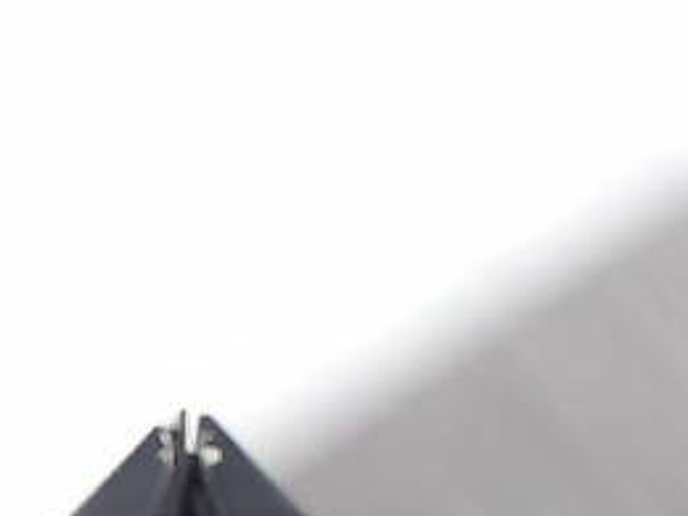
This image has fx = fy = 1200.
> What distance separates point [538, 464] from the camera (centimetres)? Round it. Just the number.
87
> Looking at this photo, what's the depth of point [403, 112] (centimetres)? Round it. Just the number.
99
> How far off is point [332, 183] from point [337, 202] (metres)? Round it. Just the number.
0.02
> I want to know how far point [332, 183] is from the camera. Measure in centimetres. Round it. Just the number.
98
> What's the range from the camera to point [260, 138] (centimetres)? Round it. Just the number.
91
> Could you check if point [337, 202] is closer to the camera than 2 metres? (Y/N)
Y
